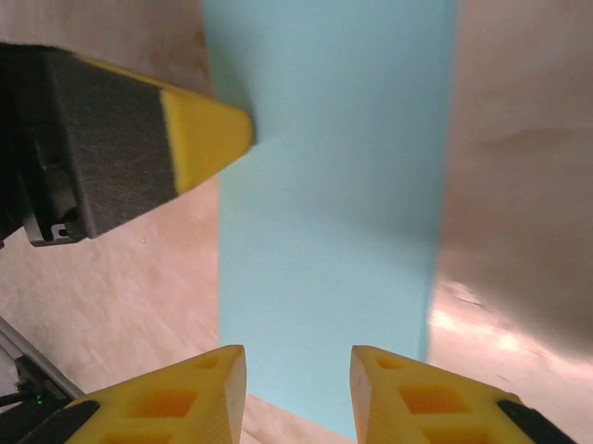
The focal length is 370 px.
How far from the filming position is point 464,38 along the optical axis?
98 mm

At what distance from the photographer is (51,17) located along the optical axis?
229mm

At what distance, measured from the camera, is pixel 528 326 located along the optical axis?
0.103 m

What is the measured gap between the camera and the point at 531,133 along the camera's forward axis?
9.4 centimetres

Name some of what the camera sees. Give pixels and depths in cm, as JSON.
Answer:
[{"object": "paper", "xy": [329, 213], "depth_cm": 13.5}]

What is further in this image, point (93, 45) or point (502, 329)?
point (93, 45)

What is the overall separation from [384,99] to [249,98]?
58 mm

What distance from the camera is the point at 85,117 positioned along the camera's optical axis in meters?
0.108

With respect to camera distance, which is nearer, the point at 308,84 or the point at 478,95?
the point at 478,95

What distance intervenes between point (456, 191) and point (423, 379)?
0.192 feet

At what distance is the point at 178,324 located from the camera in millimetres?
214

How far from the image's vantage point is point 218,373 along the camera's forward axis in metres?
0.074

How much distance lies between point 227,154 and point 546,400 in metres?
0.129

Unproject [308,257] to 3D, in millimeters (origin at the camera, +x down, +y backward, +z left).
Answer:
(13, -146, -5)

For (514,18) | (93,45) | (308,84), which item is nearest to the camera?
(514,18)

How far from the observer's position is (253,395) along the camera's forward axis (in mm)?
185

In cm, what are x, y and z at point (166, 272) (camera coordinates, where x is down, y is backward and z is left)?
(2.7, -21.0, 7.5)

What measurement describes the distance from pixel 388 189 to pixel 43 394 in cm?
43.7
